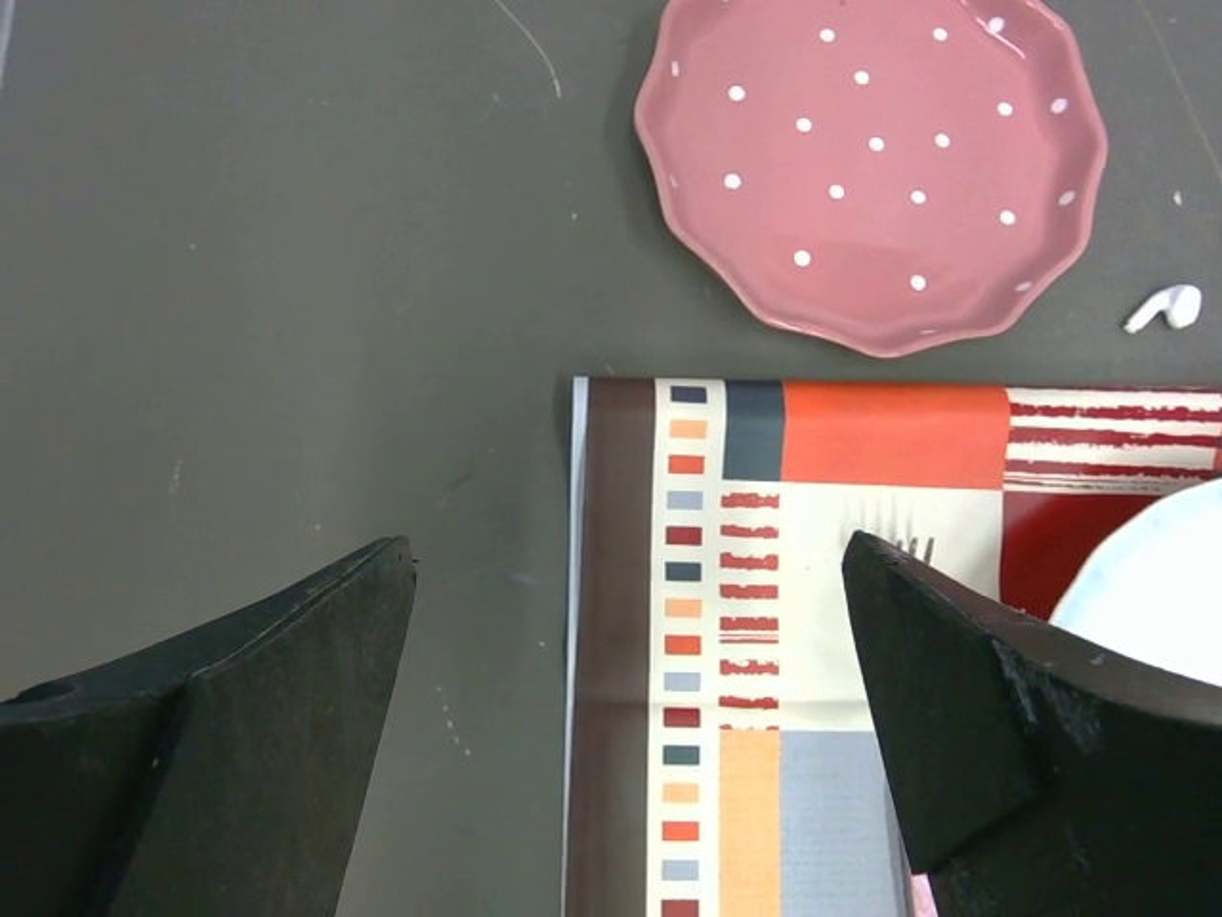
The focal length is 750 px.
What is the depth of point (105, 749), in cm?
6.4
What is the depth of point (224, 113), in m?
0.314
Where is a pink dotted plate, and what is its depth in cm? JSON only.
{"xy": [881, 167], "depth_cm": 31.8}
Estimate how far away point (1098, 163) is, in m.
0.309
